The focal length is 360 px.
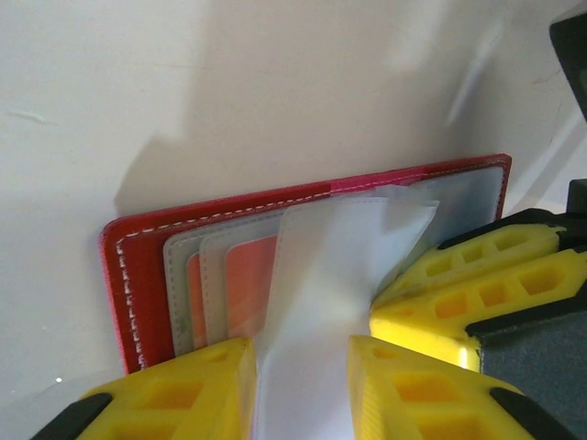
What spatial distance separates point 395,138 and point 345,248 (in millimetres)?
37

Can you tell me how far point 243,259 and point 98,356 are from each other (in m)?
0.038

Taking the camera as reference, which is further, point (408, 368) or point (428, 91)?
point (428, 91)

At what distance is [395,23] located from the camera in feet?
0.318

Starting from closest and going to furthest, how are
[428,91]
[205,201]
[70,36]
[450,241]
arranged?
[70,36] < [205,201] < [428,91] < [450,241]

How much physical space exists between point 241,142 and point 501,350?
0.080 meters

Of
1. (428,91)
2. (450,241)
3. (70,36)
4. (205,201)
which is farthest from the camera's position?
(450,241)

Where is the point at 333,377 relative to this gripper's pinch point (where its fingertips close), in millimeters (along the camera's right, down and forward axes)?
(13, 21, 35)

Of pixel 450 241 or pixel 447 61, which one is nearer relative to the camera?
pixel 447 61

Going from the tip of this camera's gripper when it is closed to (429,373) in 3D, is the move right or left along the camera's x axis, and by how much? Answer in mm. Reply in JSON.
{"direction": "right", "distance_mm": 25}

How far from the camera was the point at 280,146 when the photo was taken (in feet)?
0.289

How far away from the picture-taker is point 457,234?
15.0 cm

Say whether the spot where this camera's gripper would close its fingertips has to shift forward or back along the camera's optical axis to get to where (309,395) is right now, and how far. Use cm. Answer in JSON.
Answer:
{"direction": "forward", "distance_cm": 3.1}

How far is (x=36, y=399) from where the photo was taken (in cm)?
7.3

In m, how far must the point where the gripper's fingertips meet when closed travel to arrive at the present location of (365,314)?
0.039

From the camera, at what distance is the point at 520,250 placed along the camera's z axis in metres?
0.111

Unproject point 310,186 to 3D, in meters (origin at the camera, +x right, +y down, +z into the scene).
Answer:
(0.004, -0.009, 0.097)

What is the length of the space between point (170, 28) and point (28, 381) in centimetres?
7.4

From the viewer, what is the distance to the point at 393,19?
0.096 meters

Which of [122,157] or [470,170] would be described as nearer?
[122,157]

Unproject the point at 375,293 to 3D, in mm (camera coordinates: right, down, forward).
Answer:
(28, 26, 125)

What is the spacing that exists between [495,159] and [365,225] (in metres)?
0.078

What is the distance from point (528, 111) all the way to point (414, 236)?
0.087 m

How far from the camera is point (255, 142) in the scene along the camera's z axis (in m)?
0.084

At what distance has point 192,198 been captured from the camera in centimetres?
7.9

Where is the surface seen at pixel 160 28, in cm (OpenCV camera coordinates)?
(-2.4, -3.5, 6.5)

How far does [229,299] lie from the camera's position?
0.091m
